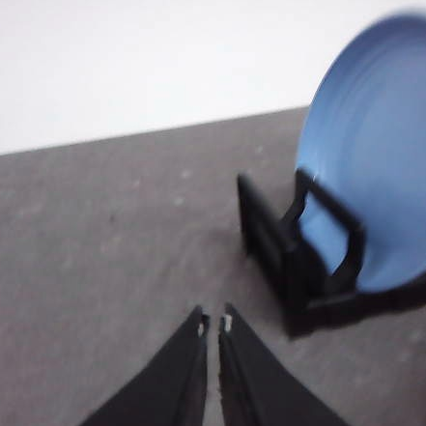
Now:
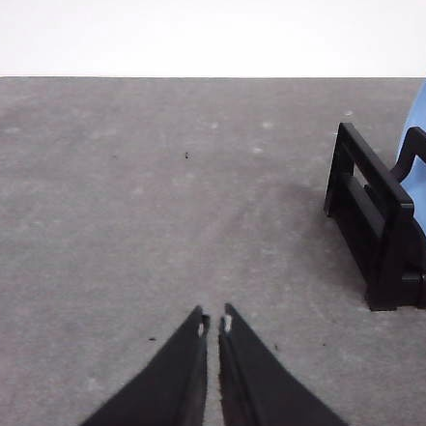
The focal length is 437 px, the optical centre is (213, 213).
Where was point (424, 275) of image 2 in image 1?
[326, 300]
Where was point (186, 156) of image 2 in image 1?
[112, 220]
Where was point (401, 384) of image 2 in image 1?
hidden
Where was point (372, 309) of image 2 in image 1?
[290, 339]
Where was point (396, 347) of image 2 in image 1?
[312, 371]
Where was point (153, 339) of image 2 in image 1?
hidden
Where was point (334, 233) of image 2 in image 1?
[253, 271]
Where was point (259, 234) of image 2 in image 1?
[185, 286]
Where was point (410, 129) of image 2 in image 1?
[297, 170]
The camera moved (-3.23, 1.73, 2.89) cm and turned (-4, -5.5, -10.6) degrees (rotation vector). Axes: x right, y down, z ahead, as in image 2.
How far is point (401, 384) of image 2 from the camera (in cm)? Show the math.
In image 1: hidden, so can't triangulate
Depth ≈ 23.3 cm
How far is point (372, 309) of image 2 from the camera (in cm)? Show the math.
In image 1: (290, 339)
Lens distortion: small
With the camera's turn undone = (290, 339) rotated by (4, 5.5, 10.6) degrees = (310, 325)
Disparity in x = 310 − 372 = -62 px
Pixels from centre = 310 − 213 = 97 px
Depth = (focal length × move right − pixels from centre × move ahead) / disparity = (437 × (-3.23) − 97 × 2.89) / (-62) = (-1411.51 − 280.33) / (-62) = -1691.84 / (-62) = 27.3 cm
